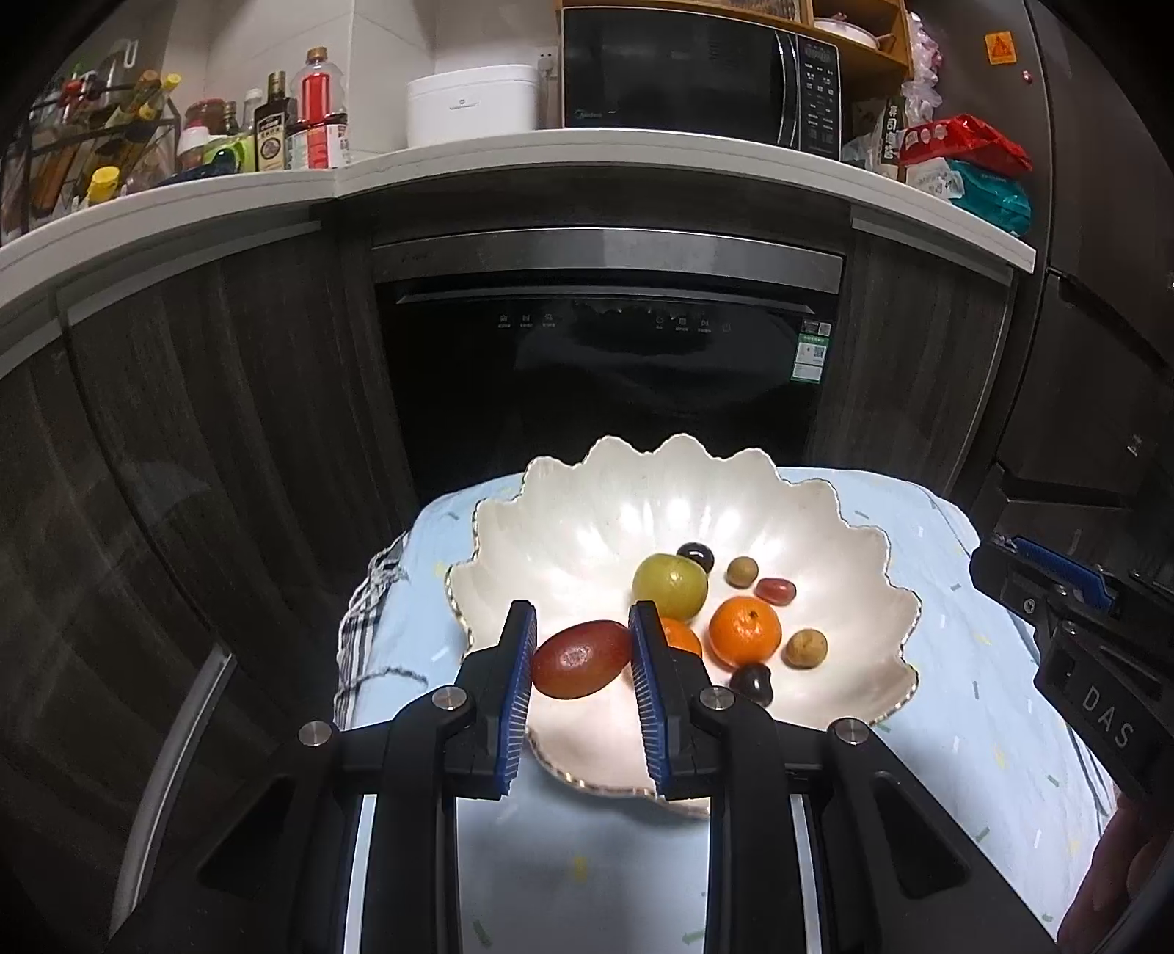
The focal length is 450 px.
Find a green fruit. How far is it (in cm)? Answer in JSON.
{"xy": [670, 581], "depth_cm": 26.1}
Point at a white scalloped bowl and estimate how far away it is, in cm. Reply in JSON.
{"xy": [569, 544], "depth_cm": 32.3}
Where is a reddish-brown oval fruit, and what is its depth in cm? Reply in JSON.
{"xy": [580, 657], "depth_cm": 10.8}
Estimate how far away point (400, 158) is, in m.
0.361
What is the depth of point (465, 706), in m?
0.073
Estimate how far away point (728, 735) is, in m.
0.064
